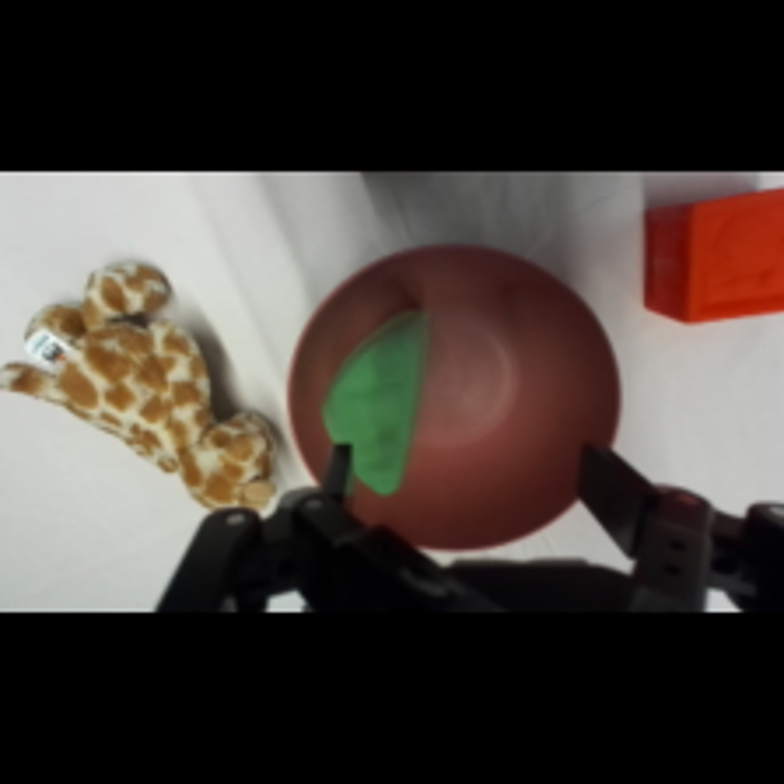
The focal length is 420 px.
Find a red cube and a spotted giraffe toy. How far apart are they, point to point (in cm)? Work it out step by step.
Red cube: at (715, 260), depth ≈ 19.6 cm
Spotted giraffe toy: at (148, 390), depth ≈ 26.2 cm
Gap in the image plane ≈ 30.7 cm
Depth gap = 26.2 - 19.6 = 6.6 cm
Straight-line distance = √(gap in the image plane² + depth gap²) = √(30.7² + 6.6²) = 31.4 cm
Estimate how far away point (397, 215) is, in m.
0.255
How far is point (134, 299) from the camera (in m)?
0.273
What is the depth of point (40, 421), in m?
0.347
